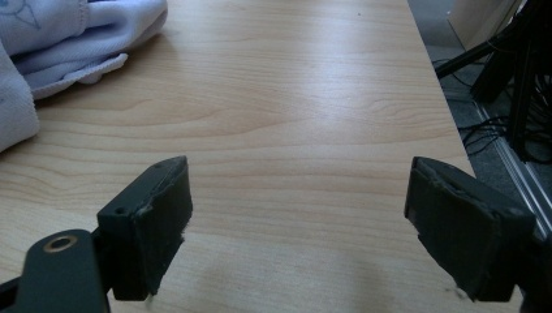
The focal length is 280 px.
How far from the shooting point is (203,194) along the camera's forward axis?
0.460 ft

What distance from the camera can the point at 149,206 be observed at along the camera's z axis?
67 millimetres

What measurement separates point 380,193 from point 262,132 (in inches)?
2.94

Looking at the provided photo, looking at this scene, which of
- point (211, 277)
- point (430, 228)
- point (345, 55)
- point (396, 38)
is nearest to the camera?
point (430, 228)

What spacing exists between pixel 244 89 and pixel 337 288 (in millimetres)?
140

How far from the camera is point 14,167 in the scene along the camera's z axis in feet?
0.489

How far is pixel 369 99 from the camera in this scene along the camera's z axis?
19.3cm

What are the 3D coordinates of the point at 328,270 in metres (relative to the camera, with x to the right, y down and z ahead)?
(0.022, 0.047, 0.117)

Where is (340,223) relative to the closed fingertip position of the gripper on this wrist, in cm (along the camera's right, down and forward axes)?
(2.1, 2.5, 1.9)

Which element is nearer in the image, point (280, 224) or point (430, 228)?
point (430, 228)

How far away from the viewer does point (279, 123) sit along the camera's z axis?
176 mm

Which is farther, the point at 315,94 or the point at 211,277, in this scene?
the point at 315,94

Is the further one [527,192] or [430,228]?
[527,192]

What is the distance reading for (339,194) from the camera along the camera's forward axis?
142 mm

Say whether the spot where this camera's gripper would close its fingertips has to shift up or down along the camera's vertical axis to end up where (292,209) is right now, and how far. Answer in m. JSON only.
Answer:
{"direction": "down", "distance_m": 0.019}

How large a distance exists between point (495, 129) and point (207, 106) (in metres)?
1.406

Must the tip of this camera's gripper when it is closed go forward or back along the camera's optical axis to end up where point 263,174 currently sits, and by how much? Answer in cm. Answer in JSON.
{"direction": "forward", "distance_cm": 3.7}

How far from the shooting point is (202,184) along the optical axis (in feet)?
0.474

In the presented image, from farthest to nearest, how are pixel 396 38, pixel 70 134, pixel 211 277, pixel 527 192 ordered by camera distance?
pixel 527 192, pixel 396 38, pixel 70 134, pixel 211 277

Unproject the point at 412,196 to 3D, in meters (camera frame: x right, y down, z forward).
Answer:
(0.043, 0.013, 0.089)

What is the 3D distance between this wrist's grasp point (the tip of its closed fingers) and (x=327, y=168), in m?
0.045

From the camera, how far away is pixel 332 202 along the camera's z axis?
0.139 meters

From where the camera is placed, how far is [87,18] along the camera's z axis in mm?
192

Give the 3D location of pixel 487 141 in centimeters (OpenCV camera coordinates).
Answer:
(88.8, -6.1, 117.7)

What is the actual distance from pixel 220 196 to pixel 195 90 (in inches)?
3.58

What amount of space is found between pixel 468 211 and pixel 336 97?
5.44 inches

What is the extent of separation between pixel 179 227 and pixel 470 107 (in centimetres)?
158.6
